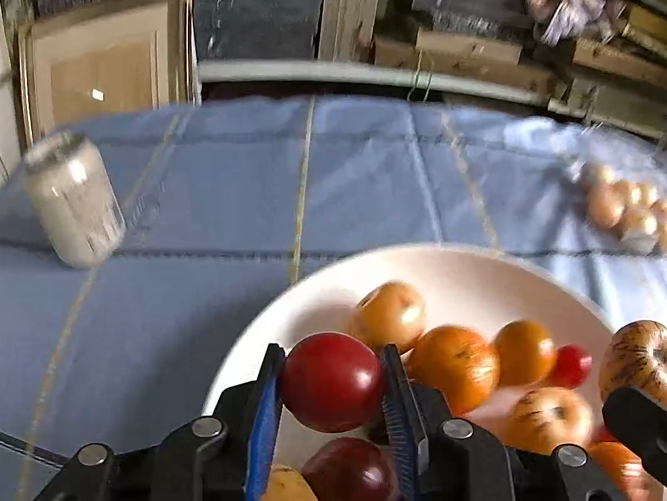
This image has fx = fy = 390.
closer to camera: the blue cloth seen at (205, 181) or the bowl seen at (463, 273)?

the bowl

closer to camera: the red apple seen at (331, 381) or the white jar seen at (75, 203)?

the red apple

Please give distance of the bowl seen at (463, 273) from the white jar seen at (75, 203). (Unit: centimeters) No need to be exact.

about 26 cm

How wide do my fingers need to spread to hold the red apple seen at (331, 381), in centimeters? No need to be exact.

about 3 cm

